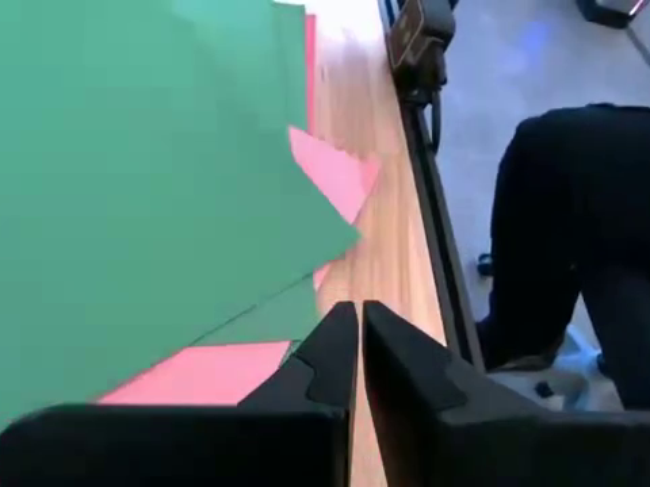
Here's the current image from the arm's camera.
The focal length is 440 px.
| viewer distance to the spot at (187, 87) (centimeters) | 27.9 |
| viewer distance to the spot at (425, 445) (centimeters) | 6.0 |
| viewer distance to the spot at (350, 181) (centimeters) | 27.8 |
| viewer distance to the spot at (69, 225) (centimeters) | 20.8 |
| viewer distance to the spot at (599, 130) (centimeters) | 55.0 |
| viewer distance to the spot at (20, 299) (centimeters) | 18.4 |
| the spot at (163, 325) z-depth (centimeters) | 19.7 |
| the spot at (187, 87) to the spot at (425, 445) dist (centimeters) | 27.4 |
